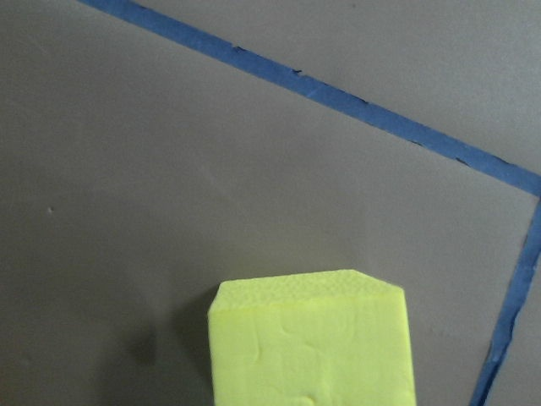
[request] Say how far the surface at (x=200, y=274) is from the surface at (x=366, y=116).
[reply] About 104mm.
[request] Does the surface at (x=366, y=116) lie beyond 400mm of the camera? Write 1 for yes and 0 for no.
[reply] 0
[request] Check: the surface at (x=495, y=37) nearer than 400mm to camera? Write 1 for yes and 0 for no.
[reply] 1
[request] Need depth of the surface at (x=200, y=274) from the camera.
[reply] I'd estimate 174mm.
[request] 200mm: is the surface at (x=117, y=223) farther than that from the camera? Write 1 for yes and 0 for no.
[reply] 0
